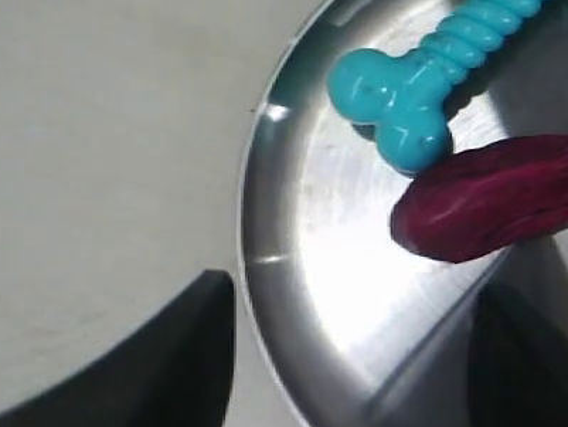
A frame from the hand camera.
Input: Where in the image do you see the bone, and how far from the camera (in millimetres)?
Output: 483,17, 272 mm
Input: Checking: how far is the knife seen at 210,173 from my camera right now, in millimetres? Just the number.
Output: Not found.
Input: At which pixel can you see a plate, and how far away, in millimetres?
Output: 342,268, 307 mm
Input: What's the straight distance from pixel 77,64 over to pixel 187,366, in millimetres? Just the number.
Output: 302
